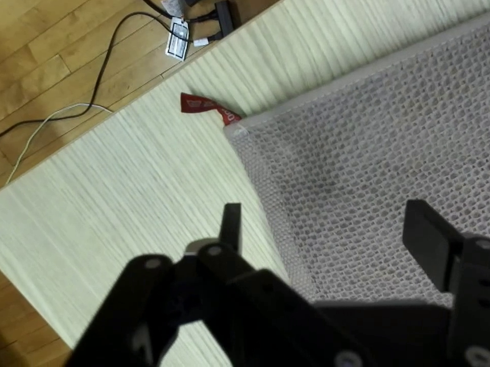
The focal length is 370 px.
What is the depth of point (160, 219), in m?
0.275
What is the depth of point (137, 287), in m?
0.100
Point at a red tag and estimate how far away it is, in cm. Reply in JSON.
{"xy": [196, 105], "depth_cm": 24.6}
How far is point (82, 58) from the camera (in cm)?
97.1
